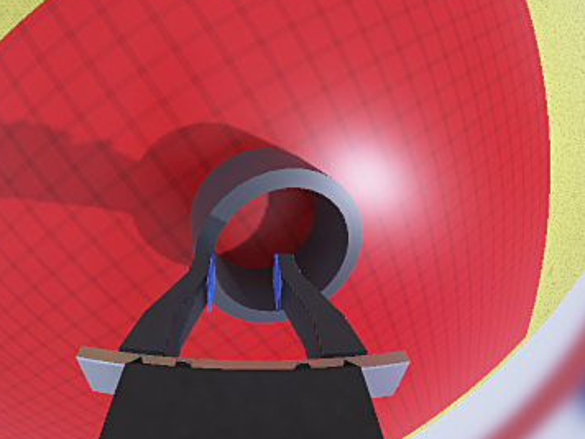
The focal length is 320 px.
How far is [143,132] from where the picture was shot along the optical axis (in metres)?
0.16

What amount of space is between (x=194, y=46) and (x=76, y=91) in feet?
0.23

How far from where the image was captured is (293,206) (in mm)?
213

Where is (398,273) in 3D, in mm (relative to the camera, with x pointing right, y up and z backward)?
(98, -49, -279)

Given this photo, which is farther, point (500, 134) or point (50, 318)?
point (500, 134)

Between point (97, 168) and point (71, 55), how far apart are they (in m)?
0.07

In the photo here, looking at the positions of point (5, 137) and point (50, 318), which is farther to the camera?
point (50, 318)

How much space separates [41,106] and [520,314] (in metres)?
0.70

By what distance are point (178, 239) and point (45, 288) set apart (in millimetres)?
109

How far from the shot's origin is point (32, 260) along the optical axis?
0.16m

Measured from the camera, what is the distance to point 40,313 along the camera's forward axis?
0.18 meters

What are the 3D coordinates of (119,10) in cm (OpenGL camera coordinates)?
(-9.0, 11.4, -12.7)

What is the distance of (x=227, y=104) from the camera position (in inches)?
6.74

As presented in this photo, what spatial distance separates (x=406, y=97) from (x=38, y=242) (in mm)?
274

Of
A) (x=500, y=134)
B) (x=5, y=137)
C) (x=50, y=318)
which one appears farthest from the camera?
(x=500, y=134)

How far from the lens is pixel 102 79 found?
0.459 ft

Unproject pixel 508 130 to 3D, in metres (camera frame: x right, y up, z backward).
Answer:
(0.223, 0.086, -0.264)

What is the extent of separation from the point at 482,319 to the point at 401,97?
36.2cm

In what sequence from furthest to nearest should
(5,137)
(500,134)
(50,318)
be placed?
1. (500,134)
2. (50,318)
3. (5,137)

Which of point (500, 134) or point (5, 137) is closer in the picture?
point (5, 137)

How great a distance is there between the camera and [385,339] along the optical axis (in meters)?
0.32

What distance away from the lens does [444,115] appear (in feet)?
0.75

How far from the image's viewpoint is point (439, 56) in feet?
0.68
